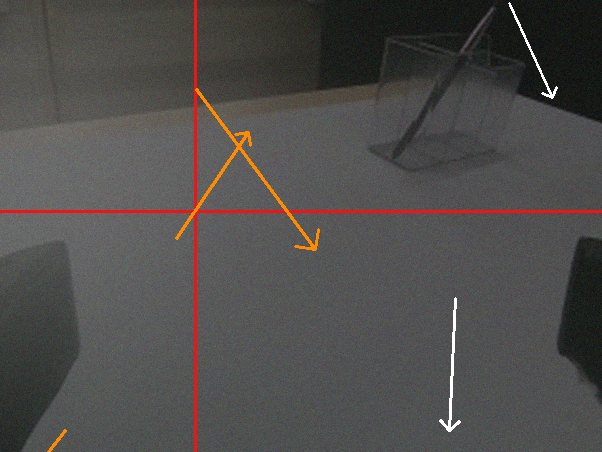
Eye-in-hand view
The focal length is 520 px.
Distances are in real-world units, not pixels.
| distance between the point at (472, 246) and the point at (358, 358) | 5.8 inches. |
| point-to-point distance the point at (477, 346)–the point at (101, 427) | 7.3 inches. |
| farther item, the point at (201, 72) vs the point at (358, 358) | The point at (201, 72). |
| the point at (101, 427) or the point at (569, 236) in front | The point at (101, 427). |
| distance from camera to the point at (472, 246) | 14.1 inches. |
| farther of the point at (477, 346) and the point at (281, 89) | The point at (281, 89). |
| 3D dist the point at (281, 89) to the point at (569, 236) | 64.6 inches. |
